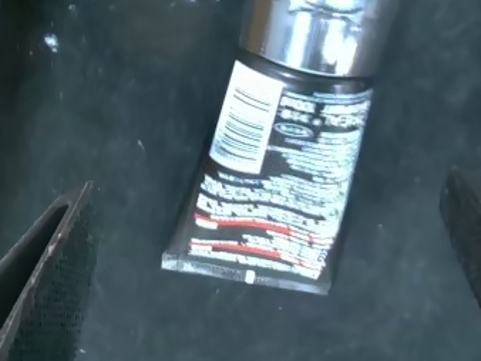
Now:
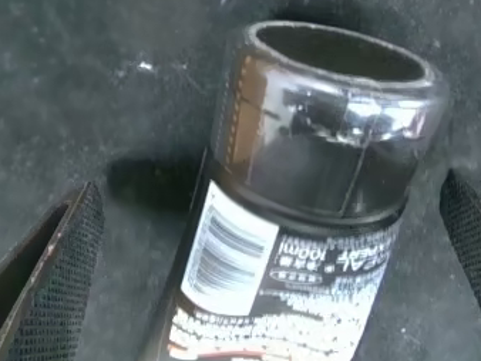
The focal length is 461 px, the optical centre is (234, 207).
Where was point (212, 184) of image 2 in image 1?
[237, 62]
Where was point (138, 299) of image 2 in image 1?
[171, 188]
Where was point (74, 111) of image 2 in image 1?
[137, 31]
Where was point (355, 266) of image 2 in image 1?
[335, 121]
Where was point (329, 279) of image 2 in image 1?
[317, 133]
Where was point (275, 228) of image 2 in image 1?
[279, 85]
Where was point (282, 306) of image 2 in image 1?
[283, 164]
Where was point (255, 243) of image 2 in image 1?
[264, 100]
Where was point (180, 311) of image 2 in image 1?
[206, 178]
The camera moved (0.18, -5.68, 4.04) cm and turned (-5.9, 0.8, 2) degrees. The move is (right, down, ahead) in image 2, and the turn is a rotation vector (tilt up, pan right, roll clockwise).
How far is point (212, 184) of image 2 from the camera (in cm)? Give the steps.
In image 1: (237, 62)
Lens distortion: small
Without the rotation = (237, 62) rotated by (5.9, -0.8, -2) degrees = (224, 8)
Shift in y = 8 - 184 = -176 px
Pixels from centre = 8 - 207 = -199 px
Depth = (focal length * move down - pixels from centre * move ahead) / shift = (461 * (-5.68) - (-199) * 4.04) / (-176) = (-2618.48 - (-803.96)) / (-176) = -1814.52 / (-176) = 10.3 cm
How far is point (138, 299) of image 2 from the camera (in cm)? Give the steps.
In image 1: (171, 188)
Lens distortion: small
Without the rotation = (171, 188) rotated by (5.9, -0.8, -2) degrees = (162, 142)
Shift in y = 142 - 299 = -157 px
Pixels from centre = 142 - 207 = -65 px
Depth = (focal length * move down - pixels from centre * move ahead) / shift = (461 * (-5.68) - (-65) * 4.04) / (-157) = (-2618.48 - (-262.6)) / (-157) = -2355.88 / (-157) = 15.0 cm
